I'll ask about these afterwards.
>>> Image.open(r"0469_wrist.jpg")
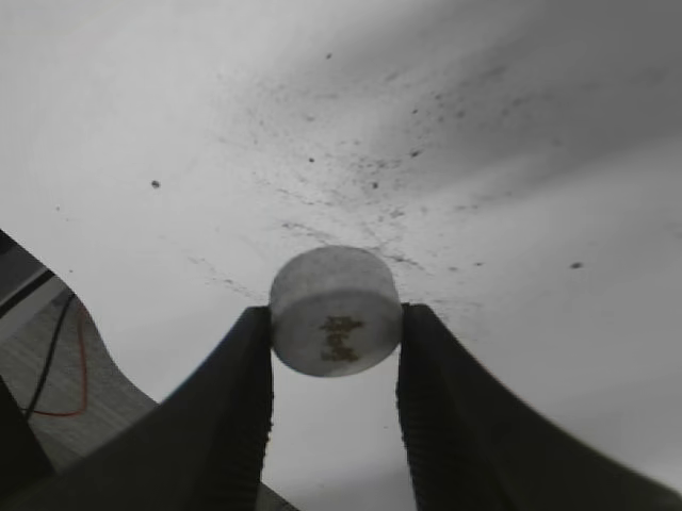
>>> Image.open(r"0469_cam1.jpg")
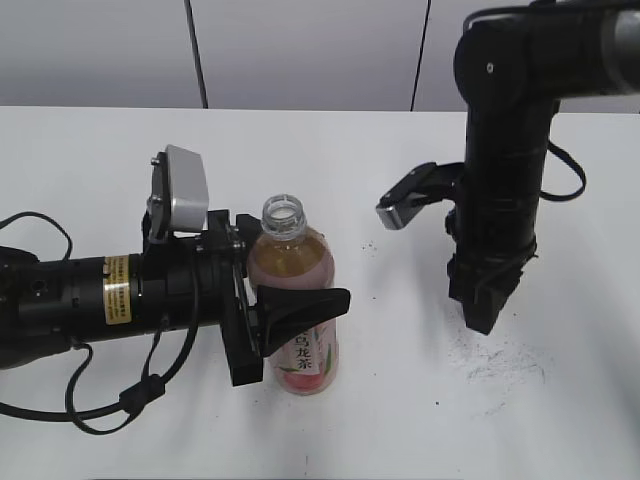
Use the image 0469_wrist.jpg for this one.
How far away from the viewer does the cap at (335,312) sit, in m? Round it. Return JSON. {"answer_m": 0.11}
